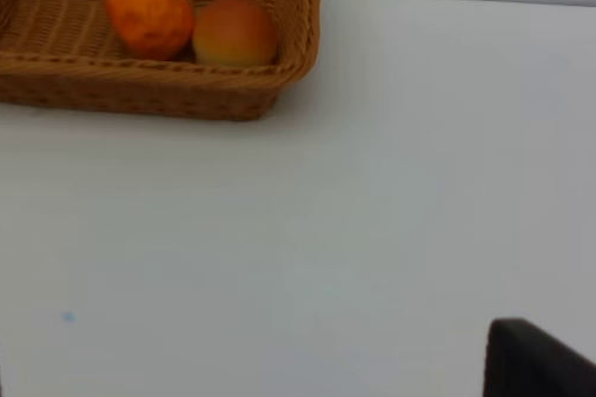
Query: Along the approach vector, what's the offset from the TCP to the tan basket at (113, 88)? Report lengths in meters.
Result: About 0.369 meters.
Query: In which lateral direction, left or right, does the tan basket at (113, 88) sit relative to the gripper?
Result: Left.
